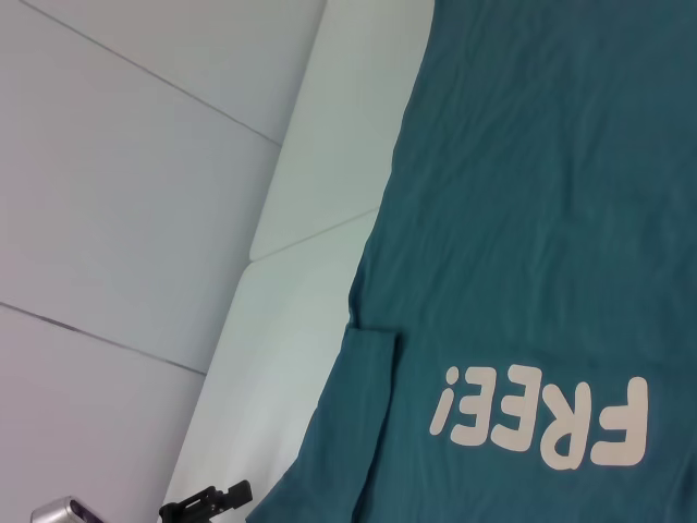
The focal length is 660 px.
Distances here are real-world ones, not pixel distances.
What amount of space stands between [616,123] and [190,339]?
71.8 cm

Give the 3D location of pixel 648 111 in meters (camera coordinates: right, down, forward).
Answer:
(0.190, -0.098, 0.430)

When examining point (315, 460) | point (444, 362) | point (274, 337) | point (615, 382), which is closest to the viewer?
point (615, 382)

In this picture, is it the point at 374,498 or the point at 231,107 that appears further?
the point at 231,107

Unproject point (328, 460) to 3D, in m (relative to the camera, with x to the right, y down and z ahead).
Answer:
(-0.023, 0.170, 0.574)

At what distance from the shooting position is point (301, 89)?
110.9cm

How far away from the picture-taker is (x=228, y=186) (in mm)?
1042

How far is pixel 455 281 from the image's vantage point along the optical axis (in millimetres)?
530

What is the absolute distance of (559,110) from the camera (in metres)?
0.510

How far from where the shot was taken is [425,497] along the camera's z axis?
0.461 meters

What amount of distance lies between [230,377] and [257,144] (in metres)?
0.404

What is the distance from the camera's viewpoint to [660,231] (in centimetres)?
38.4

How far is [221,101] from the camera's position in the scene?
1.051 meters

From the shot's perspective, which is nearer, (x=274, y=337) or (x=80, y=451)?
(x=274, y=337)

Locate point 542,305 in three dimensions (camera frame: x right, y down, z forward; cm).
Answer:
(12.5, 2.8, 43.9)

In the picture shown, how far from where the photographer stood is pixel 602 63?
0.488 meters

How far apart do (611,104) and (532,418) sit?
0.737 ft

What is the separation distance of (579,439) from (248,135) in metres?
0.817

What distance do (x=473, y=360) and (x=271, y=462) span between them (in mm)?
295

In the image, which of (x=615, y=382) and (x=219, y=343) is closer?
(x=615, y=382)

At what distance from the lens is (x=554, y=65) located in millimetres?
537

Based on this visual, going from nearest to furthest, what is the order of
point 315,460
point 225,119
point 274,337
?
point 315,460 < point 274,337 < point 225,119

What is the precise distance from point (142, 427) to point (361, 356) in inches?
19.15
